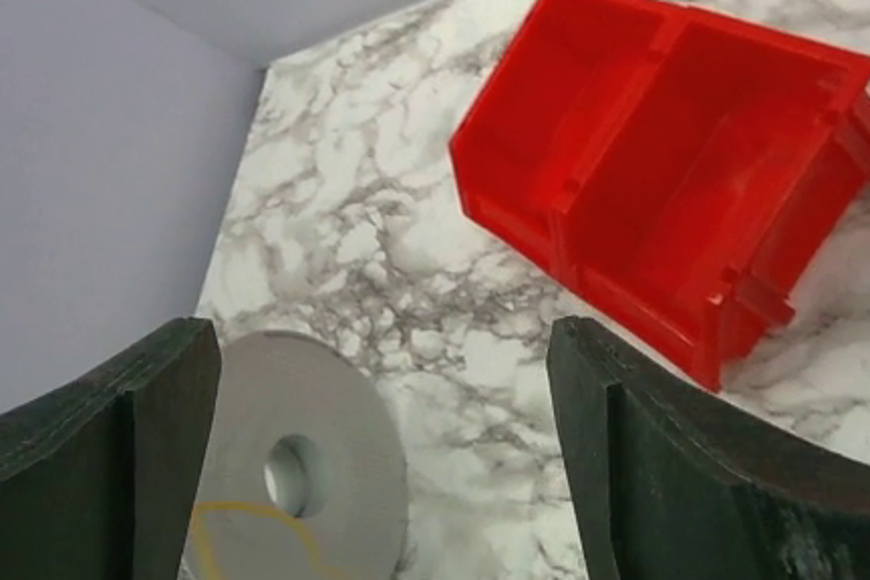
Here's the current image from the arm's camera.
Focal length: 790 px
- If the gripper slid straight sideways into the grey spool, which side of the grey spool, as the camera sees it, would not take the hit, left or right?
- Left.
- To separate the grey spool from the gripper, is it good advice to move the grey spool toward the camera image's right?
- No.
- To blur out the red bin at (671, 156) for privacy, which half of the image should I blur, right or left?
- Right.
